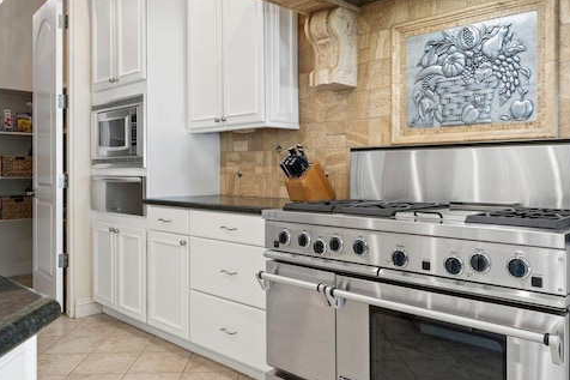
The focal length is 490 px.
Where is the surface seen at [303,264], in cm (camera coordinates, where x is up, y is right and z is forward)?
(-32, 8, 211)

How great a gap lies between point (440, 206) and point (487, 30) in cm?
83

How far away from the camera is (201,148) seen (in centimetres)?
346

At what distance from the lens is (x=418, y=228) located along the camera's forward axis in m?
1.70

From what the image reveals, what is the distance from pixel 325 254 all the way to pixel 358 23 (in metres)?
1.36

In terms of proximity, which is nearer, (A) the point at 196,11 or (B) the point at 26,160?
(A) the point at 196,11

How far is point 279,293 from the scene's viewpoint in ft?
7.30

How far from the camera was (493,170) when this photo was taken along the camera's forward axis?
2.11 m

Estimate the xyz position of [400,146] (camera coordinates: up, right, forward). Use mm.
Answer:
(217, 580, 2422)

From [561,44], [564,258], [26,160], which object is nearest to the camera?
[564,258]

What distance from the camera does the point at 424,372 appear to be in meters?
1.74

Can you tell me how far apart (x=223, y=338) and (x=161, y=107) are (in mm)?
1532

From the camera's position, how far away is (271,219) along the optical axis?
2264 mm

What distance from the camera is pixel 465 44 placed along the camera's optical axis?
221cm

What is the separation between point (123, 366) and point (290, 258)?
4.25 feet

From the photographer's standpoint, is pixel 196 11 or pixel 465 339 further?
pixel 196 11

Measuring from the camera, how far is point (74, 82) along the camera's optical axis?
362cm

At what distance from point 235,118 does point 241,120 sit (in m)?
0.06

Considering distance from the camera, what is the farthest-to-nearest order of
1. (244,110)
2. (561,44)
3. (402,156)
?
(244,110), (402,156), (561,44)

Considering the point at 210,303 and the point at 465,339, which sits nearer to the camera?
the point at 465,339

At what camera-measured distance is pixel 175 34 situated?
3.29 metres

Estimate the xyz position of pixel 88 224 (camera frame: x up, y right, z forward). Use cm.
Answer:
(-26, -148, 373)

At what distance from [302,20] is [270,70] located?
0.40 metres
